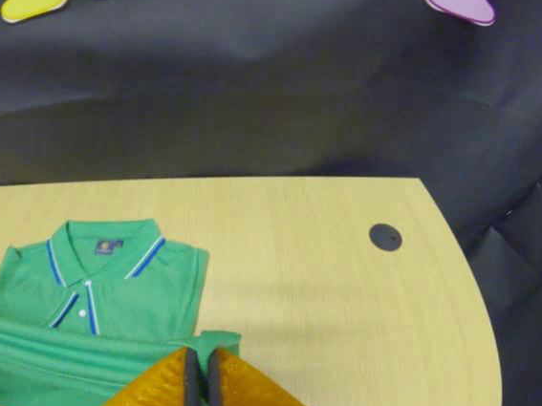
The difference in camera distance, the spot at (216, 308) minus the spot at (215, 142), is -12 cm.
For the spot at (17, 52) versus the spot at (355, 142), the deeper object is the spot at (355, 142).
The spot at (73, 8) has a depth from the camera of 26 cm.
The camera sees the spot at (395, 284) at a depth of 40 cm.
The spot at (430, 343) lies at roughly 33 cm from the camera.
